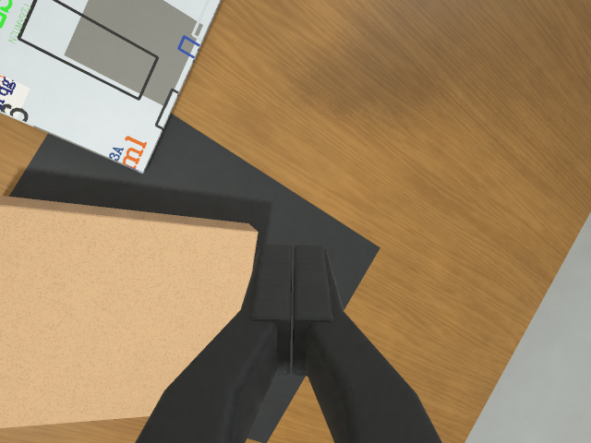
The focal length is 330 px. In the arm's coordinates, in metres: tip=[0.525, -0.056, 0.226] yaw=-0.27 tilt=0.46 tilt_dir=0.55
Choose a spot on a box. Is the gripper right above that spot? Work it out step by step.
Box: at (108, 305)
Going straight down, the gripper lands at: (229, 210)
Error right in the image ≈ -0.080 m
Error up in the image ≈ -0.053 m
Image right, in the arm's axes = (cos(yaw), sin(yaw)) = (cos(-0.27), sin(-0.27)) = (0.964, -0.267)
Image up, in the arm's axes = (-sin(yaw), cos(yaw)) = (0.267, 0.964)
Move = error right * image right + error up * image up = -0.080 * (0.964, -0.267) + (-0.053) * (0.267, 0.964) = (-0.091, -0.030) m
Goal = tip + move = (0.525, -0.056) + (-0.091, -0.030) = (0.434, -0.086) m
Length of the move = sqrt((-0.091)^2 + (-0.030)^2) = 0.096 m
Lined up (within 0.02 m)? 0.096 >= 0.02, so no
